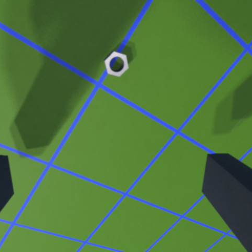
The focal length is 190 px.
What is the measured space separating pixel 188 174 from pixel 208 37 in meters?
0.08

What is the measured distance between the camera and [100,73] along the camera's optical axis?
0.298 ft

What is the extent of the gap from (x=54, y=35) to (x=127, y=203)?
0.11m

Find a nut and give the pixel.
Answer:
(121, 68)

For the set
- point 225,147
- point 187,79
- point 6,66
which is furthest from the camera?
point 225,147

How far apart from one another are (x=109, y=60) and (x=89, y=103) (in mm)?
24

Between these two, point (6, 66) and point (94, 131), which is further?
point (94, 131)

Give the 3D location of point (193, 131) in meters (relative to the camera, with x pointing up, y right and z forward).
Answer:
(-0.003, 0.039, 0.117)

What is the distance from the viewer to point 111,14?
81 mm

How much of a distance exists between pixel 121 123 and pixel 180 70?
0.132ft

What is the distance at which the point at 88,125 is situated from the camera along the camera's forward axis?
0.333 ft

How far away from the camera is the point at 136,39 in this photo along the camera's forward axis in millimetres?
87

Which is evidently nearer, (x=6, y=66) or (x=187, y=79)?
(x=6, y=66)

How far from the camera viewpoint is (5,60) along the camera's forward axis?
8.0 cm

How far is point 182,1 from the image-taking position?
85mm

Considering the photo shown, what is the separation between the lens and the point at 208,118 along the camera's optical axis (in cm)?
11.5

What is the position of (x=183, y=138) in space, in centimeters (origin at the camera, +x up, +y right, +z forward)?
(-0.8, 3.4, 11.8)

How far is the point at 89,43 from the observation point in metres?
0.08
